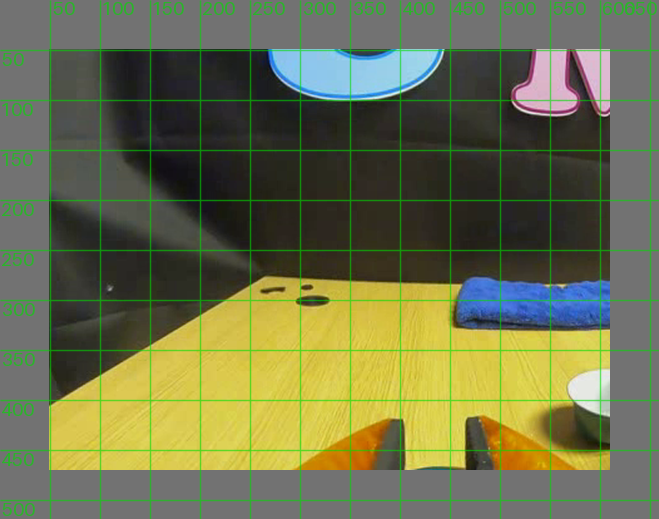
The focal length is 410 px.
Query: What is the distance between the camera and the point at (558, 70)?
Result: The camera is 491 mm from the point at (558, 70).
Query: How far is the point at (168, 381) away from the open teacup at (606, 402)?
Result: Estimated: 396 mm.
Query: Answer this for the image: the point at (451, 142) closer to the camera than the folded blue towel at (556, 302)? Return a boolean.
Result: false
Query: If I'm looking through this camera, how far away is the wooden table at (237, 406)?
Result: I'd estimate 325 mm.
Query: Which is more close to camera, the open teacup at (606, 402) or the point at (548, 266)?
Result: The open teacup at (606, 402) sits closer.
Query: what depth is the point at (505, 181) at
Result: It's 589 mm away.
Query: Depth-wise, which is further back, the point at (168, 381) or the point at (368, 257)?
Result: The farther one is the point at (368, 257).
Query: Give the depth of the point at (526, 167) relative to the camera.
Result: About 572 mm from the camera.
